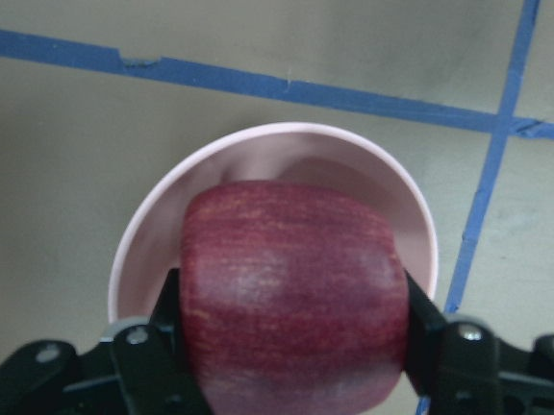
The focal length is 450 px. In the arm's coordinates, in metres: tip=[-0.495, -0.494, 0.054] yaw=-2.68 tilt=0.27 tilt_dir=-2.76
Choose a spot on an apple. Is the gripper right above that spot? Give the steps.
Apple: at (294, 292)
Going straight down, the gripper lands at: (286, 291)
Offset right in the image ≈ -0.009 m
Offset up in the image ≈ 0.017 m
Image right, in the arm's axes = (cos(yaw), sin(yaw)) = (cos(-2.68), sin(-2.68)) = (-0.895, -0.445)
Image up, in the arm's axes = (-sin(yaw), cos(yaw)) = (0.445, -0.895)
Move = offset right × image right + offset up × image up = -0.009 × (-0.895, -0.445) + 0.017 × (0.445, -0.895) = (0.016, -0.011) m
New position = tip + move = (-0.495, -0.494) + (0.016, -0.011) = (-0.479, -0.505) m
Length of the move = √(0.016² + (-0.011)²) = 0.019 m
Lined up (within 0.02 m)? 0.019 < 0.02, so yes
